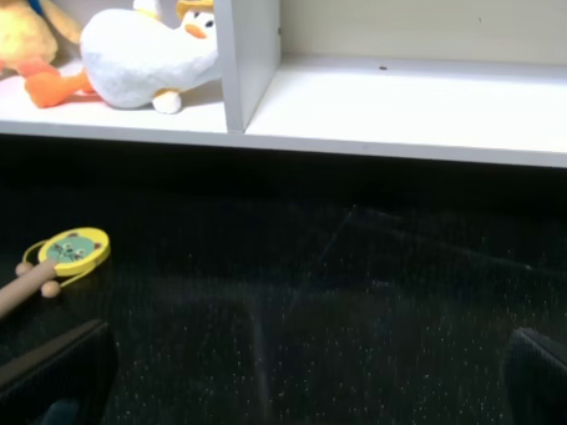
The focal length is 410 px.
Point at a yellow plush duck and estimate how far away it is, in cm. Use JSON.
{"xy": [6, 15], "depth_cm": 37.3}
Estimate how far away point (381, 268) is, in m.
0.321
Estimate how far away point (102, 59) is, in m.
0.308
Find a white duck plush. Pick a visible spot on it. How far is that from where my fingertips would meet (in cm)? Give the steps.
Where the fingertips would meet: at (311, 331), depth ≈ 9.9 cm
White duck plush: at (151, 60), depth ≈ 30.7 cm
Forward = object depth − fingertip depth = 30.7 − 9.9 = 20.8 cm
Right of the fingertips ≈ -12.0 cm
Down from the fingertips ≈ -14.0 cm
Straight-line distance = √(forward² + right² + down²) = √(20.8² + (-12.0)² + (-14.0)²) = 27.8 cm
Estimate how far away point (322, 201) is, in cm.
39.1
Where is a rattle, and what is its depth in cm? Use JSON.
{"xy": [76, 251], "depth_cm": 31.8}
